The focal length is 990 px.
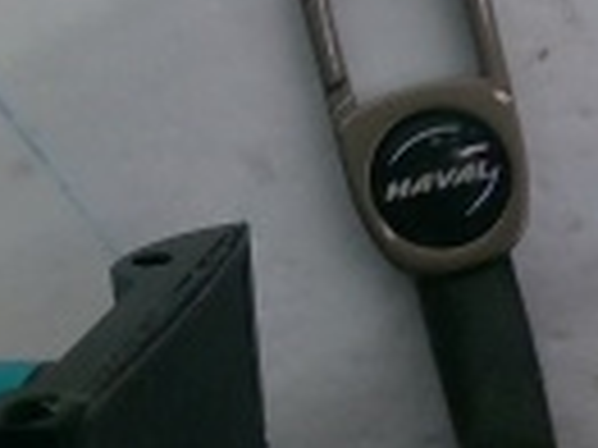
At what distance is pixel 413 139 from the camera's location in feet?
0.363

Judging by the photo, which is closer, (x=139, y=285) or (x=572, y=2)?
(x=139, y=285)

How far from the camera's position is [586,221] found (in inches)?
4.60

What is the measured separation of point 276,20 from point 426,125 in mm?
23

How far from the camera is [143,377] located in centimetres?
7.7

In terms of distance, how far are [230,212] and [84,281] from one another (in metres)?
0.019

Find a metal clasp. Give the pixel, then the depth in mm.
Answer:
(390, 11), 119 mm

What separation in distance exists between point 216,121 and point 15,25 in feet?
0.083

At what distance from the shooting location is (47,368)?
0.079 meters

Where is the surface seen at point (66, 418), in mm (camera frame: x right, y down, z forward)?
(-15, 13, 70)

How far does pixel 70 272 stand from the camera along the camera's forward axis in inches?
4.86

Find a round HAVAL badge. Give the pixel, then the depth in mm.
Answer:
(440, 180), 110 mm

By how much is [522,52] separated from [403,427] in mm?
48

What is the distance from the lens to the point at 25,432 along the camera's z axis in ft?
0.229

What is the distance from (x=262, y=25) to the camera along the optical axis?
12.0cm

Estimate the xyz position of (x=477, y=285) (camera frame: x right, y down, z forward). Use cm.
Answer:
(2.0, 0.7, 11.0)

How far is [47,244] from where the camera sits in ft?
0.406

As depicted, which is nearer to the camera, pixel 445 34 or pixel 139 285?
pixel 139 285
